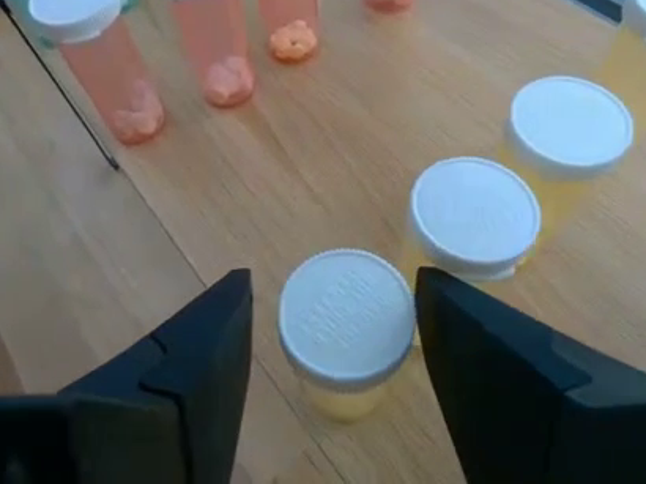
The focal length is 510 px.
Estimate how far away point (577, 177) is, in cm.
11.1
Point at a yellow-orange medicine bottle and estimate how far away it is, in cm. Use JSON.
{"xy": [475, 216], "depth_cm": 10.4}
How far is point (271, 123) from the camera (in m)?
0.201
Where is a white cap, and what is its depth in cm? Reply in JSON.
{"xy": [348, 319], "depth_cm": 10.1}
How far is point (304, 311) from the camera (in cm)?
10.2
